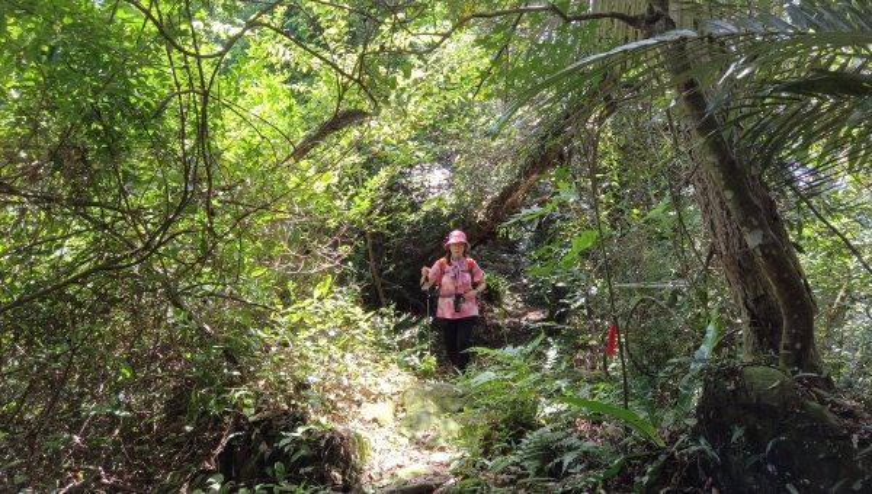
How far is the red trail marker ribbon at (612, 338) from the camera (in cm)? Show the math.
Opposite edges: (613, 324), (610, 356)
Physical size ~ 18.5 cm
Size in the image = sqrt((613 - 610)**2 + (356 - 324)**2) = 32 px
Focal length ~ 680 px
Distance = focal length * physical size / size in the image = 680 * 18.5 / 32 = 393.1 cm
